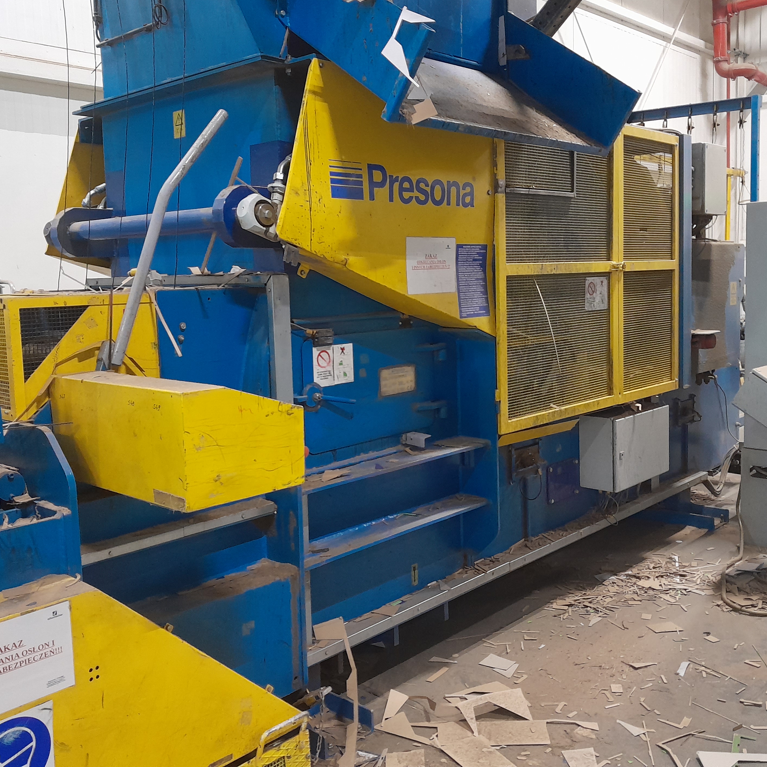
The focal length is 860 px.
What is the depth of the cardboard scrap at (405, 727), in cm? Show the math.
Edges: (375, 726), (431, 743)
Physical span ≈ 20.7 cm
Span in pixels = √((431 - 375)² + (743 - 726)²) = 59 px
Distance from the camera = focal length · physical span / span in pixels = 860 · 20.7 / 59 = 301.7 cm
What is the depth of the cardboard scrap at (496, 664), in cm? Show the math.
Edges: (485, 657), (515, 671)
Physical span ≈ 13.7 cm
Span in pixels = √((515 - 485)² + (671 - 657)²) = 33 px
Distance from the camera = focal length · physical span / span in pixels = 860 · 13.7 / 33 = 357.0 cm
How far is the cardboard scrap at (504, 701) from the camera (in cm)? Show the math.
Edges: (464, 718), (526, 699)
Physical span ≈ 23.4 cm
Span in pixels = √((526 - 464)² + (718 - 699)²) = 65 px
Distance from the camera = focal length · physical span / span in pixels = 860 · 23.4 / 65 = 309.6 cm
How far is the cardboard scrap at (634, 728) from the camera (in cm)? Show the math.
Edges: (617, 723), (647, 731)
Physical span ≈ 11.3 cm
Span in pixels = √((647 - 617)² + (731 - 723)²) = 31 px
Distance from the camera = focal length · physical span / span in pixels = 860 · 11.3 / 31 = 313.5 cm
